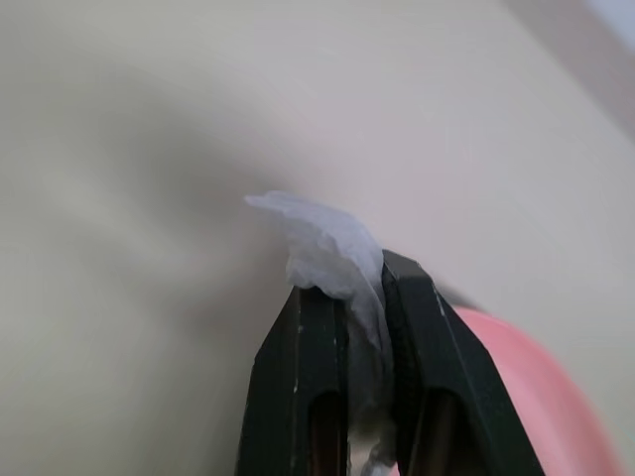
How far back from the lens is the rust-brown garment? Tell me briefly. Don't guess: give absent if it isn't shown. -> absent
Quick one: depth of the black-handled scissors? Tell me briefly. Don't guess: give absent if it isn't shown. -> absent
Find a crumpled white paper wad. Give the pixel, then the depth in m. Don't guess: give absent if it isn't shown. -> (x=322, y=239), 0.075 m
